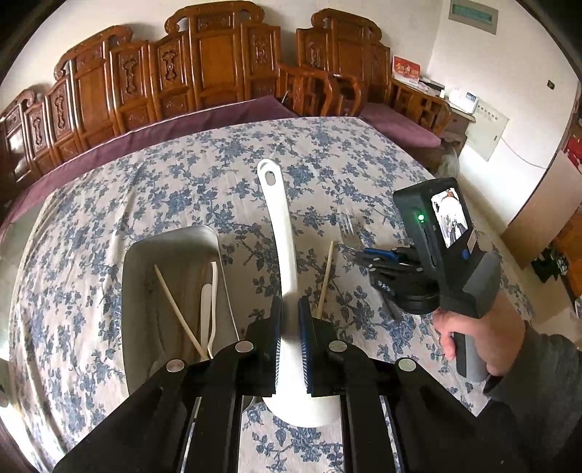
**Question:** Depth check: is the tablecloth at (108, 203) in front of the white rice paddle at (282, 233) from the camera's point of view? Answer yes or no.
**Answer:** no

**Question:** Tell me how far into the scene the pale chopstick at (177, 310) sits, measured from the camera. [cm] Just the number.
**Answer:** 22.9

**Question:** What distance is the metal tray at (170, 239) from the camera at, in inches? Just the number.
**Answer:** 9.8

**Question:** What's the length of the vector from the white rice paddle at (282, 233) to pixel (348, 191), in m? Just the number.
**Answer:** 0.314

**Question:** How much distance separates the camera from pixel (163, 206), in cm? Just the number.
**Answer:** 34.2

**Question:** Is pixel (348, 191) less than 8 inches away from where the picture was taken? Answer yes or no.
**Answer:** no

